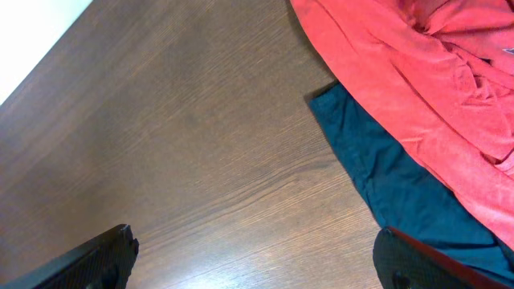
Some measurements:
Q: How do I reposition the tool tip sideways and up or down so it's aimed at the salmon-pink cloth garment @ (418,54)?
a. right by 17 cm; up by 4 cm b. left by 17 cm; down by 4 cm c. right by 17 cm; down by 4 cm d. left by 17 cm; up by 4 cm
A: a. right by 17 cm; up by 4 cm
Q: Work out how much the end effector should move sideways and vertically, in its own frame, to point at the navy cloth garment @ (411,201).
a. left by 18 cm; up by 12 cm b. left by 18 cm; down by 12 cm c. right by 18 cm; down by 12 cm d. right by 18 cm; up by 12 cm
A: c. right by 18 cm; down by 12 cm
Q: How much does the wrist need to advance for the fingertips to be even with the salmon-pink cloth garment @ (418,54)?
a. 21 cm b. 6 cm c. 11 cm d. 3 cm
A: a. 21 cm
